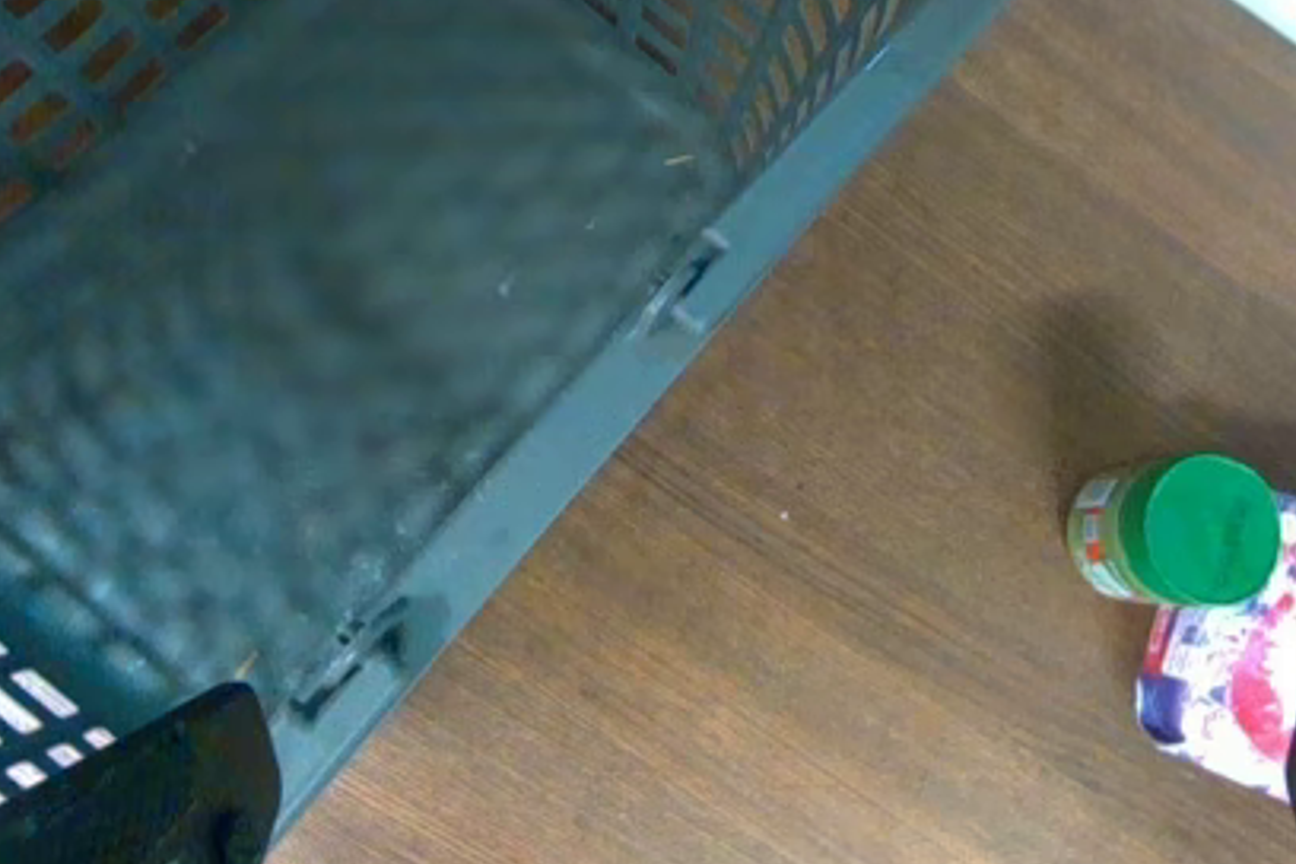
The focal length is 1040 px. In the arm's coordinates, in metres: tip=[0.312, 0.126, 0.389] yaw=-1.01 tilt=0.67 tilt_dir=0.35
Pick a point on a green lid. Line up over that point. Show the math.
Green lid: pixel (1202, 541)
Where the gripper would land: (644, 609)
Gap right in the picture ≈ 0.237 m
Gap up in the picture ≈ 0.033 m
Picture right, in the arm's axes = (cos(yaw), sin(yaw)) = (cos(-1.01), sin(-1.01)) = (0.532, -0.847)
Picture up, in the arm's axes = (-sin(yaw), cos(yaw)) = (0.847, 0.532)
Move = gap right × picture right + gap up × picture up = 0.237 × (0.532, -0.847) + 0.033 × (0.847, 0.532) = (0.154, -0.183) m
Goal = tip + move = (0.312, 0.126) + (0.154, -0.183) = (0.466, -0.057) m
Length of the move = √(0.154² + (-0.183)²) = 0.239 m
Lined up before the move (within 0.02 m)? 0.239 ≥ 0.02, so no
